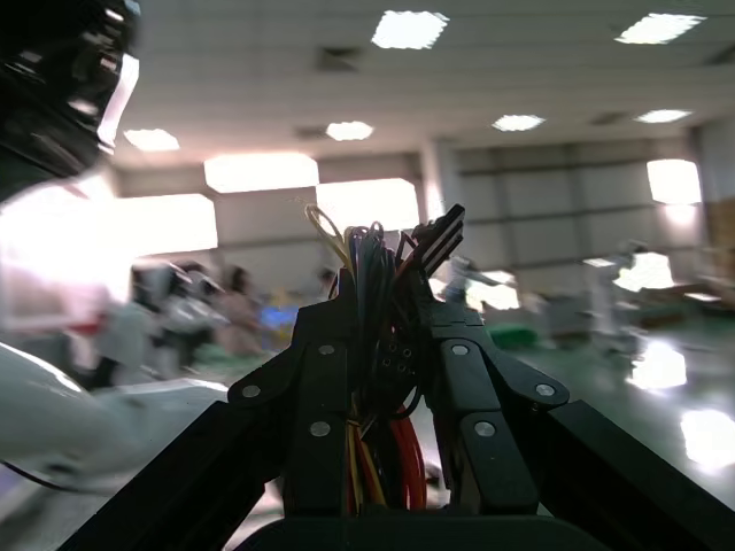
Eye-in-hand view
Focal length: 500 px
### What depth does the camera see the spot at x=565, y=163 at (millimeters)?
Its depth is about 7349 mm.

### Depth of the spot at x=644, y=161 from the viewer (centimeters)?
Roughly 747.8 cm from the viewpoint.

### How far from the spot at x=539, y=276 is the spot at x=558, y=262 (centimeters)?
The distance is about 35.7 cm.

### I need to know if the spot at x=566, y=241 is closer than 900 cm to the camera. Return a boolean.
True

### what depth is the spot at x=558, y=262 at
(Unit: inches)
That's 282.7 in.

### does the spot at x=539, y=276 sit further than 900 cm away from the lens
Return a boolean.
False

